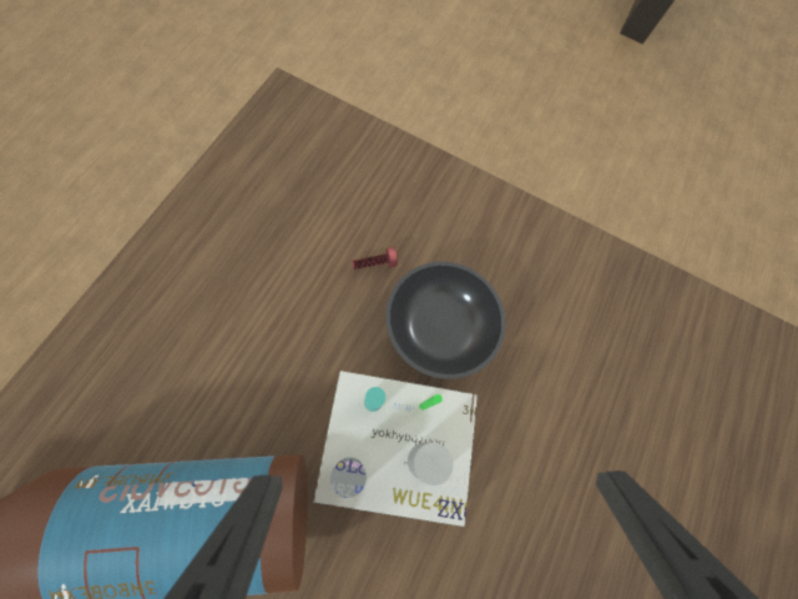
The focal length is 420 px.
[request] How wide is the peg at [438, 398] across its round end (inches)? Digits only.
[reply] 0.2
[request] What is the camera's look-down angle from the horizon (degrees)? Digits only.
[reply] 71
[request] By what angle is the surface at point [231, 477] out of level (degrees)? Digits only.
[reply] 48
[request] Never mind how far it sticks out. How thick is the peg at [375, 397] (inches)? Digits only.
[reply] 0.4
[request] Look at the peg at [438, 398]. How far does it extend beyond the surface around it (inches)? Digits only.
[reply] 2.0
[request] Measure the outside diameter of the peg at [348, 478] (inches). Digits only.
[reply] 0.7
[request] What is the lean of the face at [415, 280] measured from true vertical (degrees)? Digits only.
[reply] 32
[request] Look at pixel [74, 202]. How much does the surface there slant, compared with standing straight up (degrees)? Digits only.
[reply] 90
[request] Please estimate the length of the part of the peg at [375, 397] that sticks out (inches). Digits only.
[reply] 1.3
